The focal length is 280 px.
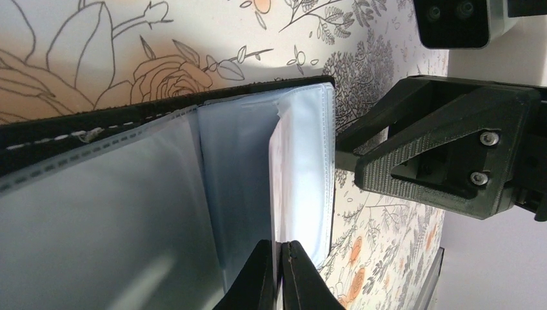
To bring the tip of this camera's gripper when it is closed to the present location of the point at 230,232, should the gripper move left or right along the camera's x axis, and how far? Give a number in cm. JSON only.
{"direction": "left", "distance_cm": 1.8}

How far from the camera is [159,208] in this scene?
0.263 ft

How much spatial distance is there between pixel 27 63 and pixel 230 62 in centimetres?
5.2

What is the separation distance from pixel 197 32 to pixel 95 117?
0.037 meters

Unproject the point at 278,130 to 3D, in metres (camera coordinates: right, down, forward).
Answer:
(0.002, -0.009, 0.104)

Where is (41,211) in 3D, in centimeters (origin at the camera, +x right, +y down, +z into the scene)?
(-5.0, 1.2, 5.9)

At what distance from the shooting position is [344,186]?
17.8 centimetres

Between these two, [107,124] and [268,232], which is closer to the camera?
[107,124]

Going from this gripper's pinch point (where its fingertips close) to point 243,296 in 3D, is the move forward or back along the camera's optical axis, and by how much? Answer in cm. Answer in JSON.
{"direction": "back", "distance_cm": 3.6}

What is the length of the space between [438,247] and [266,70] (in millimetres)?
767

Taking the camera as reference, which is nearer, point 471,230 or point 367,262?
point 367,262

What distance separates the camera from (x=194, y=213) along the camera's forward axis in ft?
0.297

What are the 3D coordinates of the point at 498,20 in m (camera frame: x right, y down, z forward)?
(0.107, -0.064, 0.133)

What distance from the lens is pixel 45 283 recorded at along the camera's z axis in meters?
0.061

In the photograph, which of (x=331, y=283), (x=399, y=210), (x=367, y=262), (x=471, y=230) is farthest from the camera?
(x=471, y=230)

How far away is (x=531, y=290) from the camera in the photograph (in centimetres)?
60.5

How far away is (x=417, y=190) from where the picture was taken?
5.37 inches

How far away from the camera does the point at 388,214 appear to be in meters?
0.268

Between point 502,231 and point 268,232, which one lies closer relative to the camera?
point 268,232

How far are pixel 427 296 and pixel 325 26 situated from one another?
702mm

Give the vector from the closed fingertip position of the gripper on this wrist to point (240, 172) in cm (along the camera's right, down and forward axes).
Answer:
(-1.4, -2.8, 0.4)

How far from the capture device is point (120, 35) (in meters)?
0.065

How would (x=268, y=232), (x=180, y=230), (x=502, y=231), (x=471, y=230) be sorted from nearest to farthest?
1. (x=180, y=230)
2. (x=268, y=232)
3. (x=502, y=231)
4. (x=471, y=230)

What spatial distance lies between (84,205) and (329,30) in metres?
0.122

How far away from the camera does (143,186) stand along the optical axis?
75 millimetres

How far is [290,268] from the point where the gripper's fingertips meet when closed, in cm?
2.4

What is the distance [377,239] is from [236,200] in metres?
0.198
